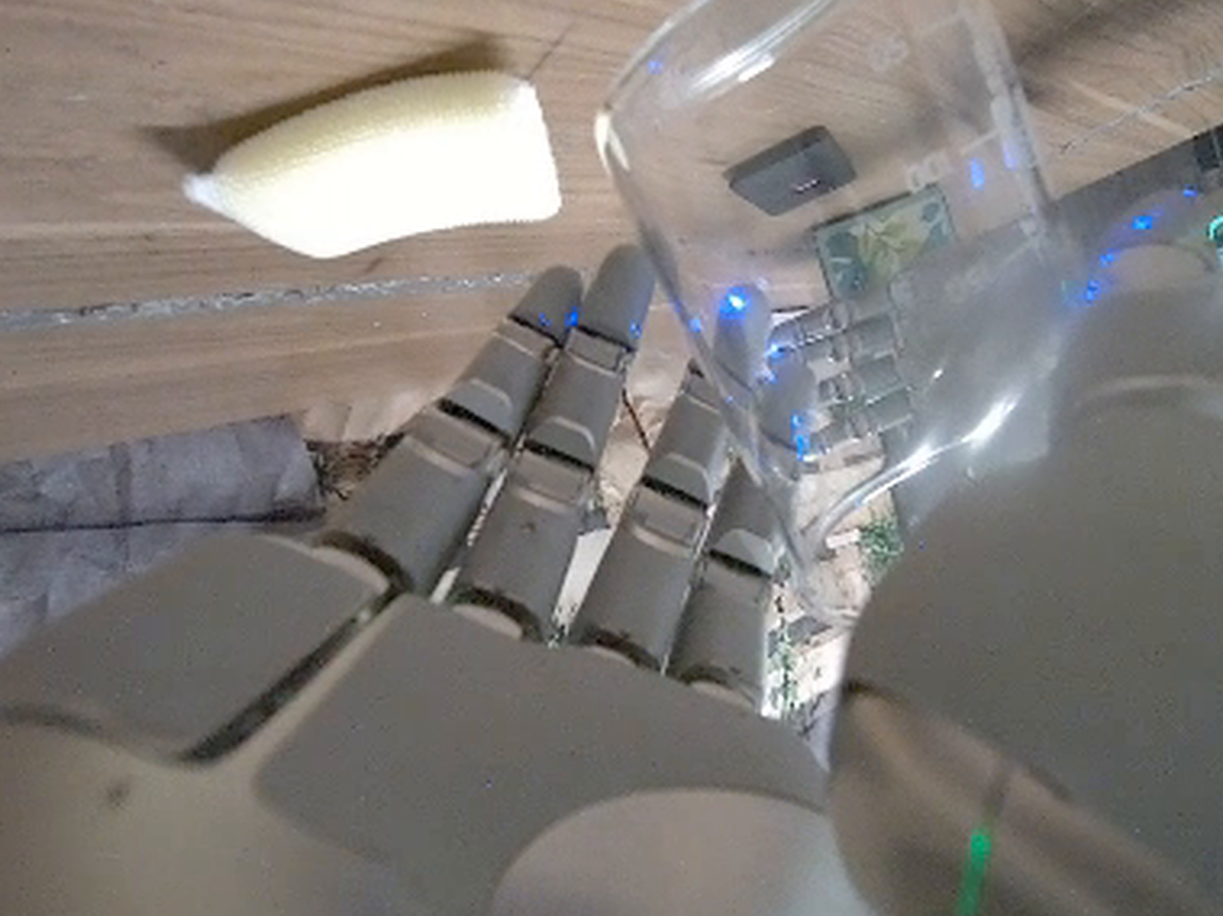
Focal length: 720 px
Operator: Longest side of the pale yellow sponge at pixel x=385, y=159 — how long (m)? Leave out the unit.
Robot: 0.104
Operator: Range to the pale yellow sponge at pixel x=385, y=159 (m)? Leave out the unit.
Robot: 0.217
